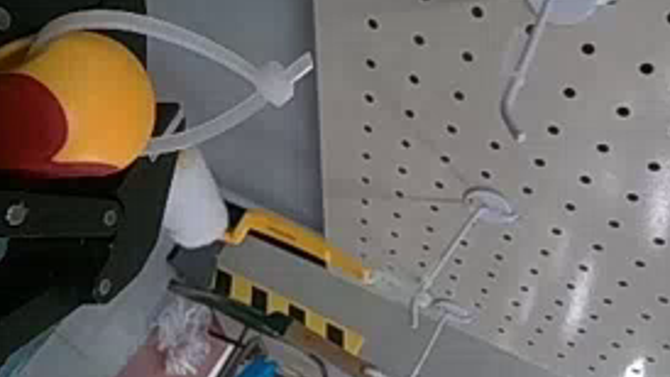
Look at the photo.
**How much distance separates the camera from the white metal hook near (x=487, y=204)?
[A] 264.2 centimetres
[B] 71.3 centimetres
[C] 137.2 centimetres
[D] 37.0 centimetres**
[D] 37.0 centimetres

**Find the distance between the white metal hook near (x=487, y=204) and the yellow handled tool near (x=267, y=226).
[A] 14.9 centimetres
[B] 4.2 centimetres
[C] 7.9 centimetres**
[A] 14.9 centimetres

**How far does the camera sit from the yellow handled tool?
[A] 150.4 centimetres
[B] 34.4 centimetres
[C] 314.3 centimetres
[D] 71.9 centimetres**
[B] 34.4 centimetres

